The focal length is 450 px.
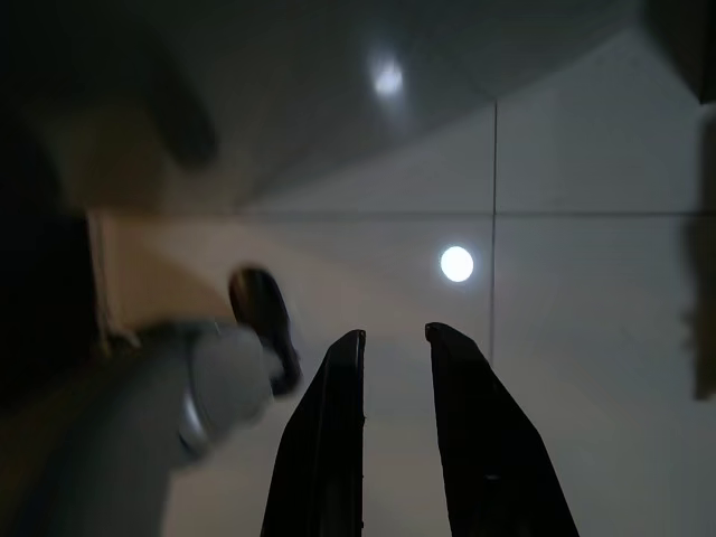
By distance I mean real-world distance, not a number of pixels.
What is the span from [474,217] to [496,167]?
0.075m

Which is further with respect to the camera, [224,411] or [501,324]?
[501,324]

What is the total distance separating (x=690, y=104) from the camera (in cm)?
61.2

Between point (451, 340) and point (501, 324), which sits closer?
point (451, 340)

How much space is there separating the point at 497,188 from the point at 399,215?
5.56 inches

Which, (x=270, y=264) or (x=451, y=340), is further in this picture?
(x=270, y=264)

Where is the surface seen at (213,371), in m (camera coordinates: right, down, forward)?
(-0.103, 0.083, 0.323)

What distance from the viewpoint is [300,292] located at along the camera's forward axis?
628 mm

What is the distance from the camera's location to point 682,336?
25.03 inches

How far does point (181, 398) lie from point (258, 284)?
13.51 inches

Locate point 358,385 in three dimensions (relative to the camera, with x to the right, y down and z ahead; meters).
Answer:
(0.000, 0.024, 0.085)

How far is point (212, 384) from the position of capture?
0.318 meters

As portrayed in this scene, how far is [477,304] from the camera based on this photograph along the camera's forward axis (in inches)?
25.15

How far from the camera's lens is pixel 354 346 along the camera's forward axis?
0.094 metres

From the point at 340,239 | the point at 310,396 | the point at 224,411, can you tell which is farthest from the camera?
the point at 340,239

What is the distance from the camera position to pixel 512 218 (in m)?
0.636

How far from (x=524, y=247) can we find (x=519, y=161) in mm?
120

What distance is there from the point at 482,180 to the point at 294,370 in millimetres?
374

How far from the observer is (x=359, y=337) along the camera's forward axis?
10.1 cm

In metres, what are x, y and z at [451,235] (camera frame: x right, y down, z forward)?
(0.131, -0.029, 0.634)

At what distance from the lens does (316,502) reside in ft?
0.213

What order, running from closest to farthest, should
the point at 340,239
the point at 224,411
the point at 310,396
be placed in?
the point at 310,396, the point at 224,411, the point at 340,239
